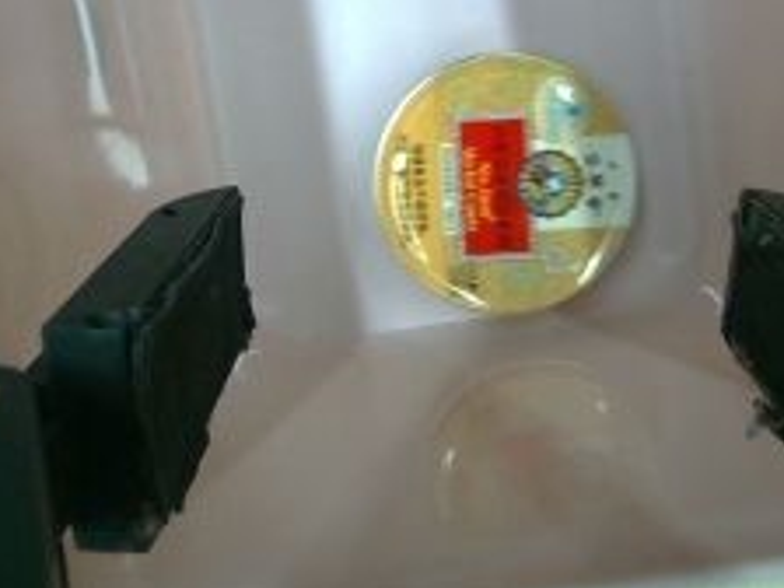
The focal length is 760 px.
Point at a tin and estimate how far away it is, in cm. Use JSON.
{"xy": [509, 183], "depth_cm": 20.3}
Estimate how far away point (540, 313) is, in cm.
22.6
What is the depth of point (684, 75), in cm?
22.1
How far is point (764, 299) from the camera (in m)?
0.09
